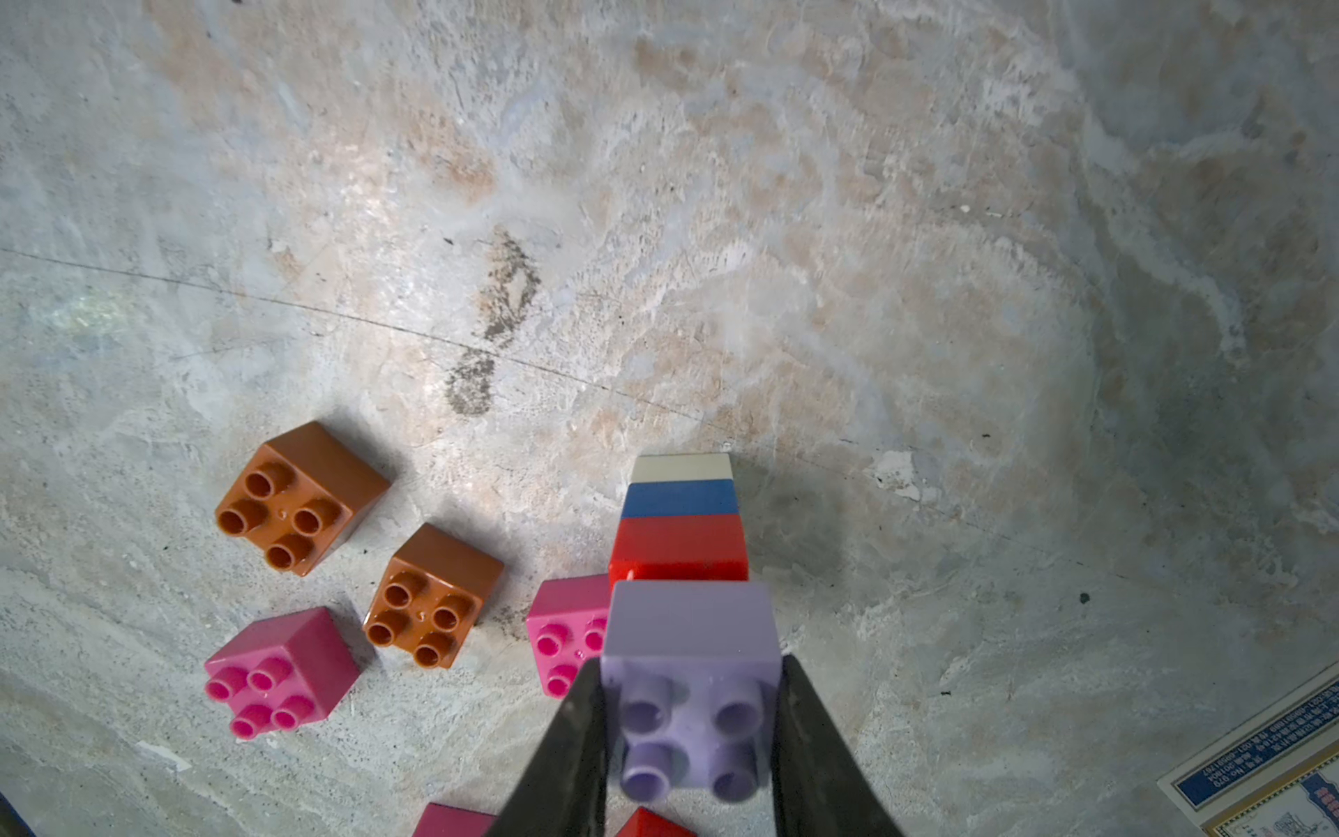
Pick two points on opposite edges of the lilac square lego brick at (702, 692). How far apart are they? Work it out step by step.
Physical span ≈ 3.0 cm
Edge pixels: (605, 692), (776, 692)
Span in pixels = 776 - 605 = 171 px
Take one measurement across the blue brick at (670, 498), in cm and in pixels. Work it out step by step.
Physical span ≈ 3.1 cm
Edge pixels: (625, 501), (735, 496)
Span in pixels = √((735 - 625)² + (501 - 496)²) = 110 px
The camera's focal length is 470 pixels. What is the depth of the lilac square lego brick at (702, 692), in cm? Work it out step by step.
Depth = focal length × physical span / span in pixels = 470 × 3.0 / 171 = 8.2 cm
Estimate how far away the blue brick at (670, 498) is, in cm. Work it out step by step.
Depth = focal length × physical span / span in pixels = 470 × 3.1 / 110 = 13.2 cm
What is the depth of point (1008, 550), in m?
0.167
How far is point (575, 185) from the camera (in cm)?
13.4
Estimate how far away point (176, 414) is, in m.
0.156
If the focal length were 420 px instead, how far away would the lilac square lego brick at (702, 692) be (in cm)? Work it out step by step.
Depth = focal length × physical span / span in pixels = 420 × 3.0 / 171 = 7.4 cm
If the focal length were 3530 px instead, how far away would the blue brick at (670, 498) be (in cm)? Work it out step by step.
Depth = focal length × physical span / span in pixels = 3530 × 3.1 / 110 = 99.5 cm
